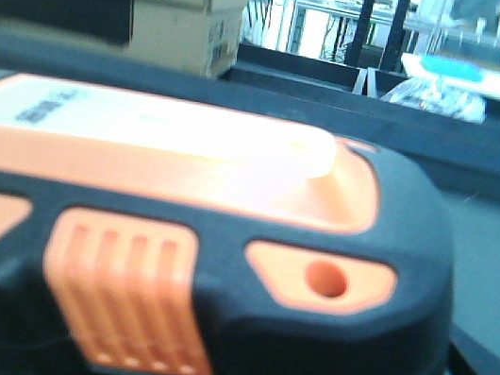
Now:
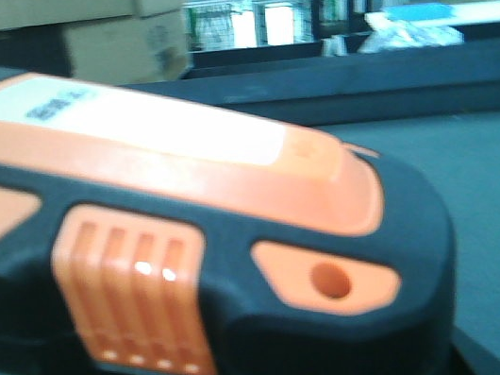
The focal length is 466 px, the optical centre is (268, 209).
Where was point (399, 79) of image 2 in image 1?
[428, 148]
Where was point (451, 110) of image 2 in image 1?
[465, 189]
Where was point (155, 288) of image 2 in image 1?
moved
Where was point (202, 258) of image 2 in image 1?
moved
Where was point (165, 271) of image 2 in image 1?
moved
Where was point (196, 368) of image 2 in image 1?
moved
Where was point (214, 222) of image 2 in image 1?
moved
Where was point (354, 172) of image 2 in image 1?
moved
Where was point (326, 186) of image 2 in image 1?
moved
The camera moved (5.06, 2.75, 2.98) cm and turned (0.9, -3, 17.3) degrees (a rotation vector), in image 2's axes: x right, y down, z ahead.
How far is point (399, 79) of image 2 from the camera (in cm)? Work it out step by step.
Match in image 1: (428, 148)
Lens distortion: small
Corrected for the turn = (428, 148) rotated by (-0.9, 3, -17.3) degrees = (430, 105)
Shift in x = 430 − 399 = 31 px
Pixels from centre = 430 − 268 = 162 px
Depth = (focal length × move right − pixels from centre × move ahead) ÷ shift = (466 × 5.06 − 162 × 2.98) ÷ 31 = (2357.96 − 482.76) ÷ 31 = 1875.2 ÷ 31 = 60.5 cm
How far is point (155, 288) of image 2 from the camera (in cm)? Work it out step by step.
Match in image 1: it moved, so can't triangulate
Depth ≈ 6.2 cm
